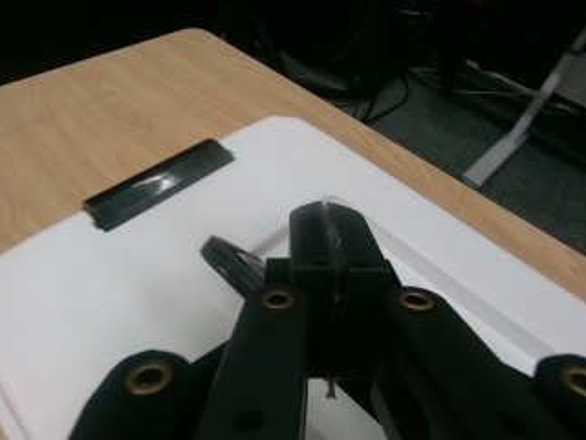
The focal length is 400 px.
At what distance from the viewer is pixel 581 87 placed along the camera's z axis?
4.537ft

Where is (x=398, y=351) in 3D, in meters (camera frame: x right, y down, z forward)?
(0.018, 0.022, 0.068)

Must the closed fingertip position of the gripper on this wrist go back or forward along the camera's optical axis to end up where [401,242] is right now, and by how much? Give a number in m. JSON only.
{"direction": "forward", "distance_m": 0.063}

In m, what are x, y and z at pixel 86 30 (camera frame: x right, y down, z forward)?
(-0.492, -0.453, 0.930)

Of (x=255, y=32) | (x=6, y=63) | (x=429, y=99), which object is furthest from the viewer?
(x=429, y=99)

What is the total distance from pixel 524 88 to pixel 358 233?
200.0cm

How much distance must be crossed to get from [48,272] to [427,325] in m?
0.136

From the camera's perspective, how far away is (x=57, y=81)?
1.473 feet

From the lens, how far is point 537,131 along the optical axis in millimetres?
1658

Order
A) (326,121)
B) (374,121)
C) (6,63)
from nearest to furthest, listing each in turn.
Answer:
(326,121) < (6,63) < (374,121)

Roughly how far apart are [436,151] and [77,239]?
1.516 meters

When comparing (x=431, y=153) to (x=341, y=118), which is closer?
(x=341, y=118)

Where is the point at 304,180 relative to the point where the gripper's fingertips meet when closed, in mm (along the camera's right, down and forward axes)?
(0, -25, 79)

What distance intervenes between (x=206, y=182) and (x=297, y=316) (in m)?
0.128

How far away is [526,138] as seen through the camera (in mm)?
1582

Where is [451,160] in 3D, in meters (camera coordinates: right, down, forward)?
(0.586, -0.221, 1.487)

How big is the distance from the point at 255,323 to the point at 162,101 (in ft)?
1.434

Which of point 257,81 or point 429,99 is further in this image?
point 429,99

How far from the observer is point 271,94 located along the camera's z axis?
0.489 m

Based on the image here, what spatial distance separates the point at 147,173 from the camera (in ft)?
0.596

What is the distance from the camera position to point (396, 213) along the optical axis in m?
0.185

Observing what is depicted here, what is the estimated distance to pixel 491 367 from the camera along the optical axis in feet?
0.187

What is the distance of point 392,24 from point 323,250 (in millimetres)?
1581

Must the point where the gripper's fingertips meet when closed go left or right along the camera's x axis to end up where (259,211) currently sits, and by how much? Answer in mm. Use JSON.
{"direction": "left", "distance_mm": 21}

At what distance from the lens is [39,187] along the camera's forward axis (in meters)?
0.343

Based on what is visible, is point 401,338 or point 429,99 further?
point 429,99

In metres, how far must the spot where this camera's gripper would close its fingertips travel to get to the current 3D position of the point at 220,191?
0.082
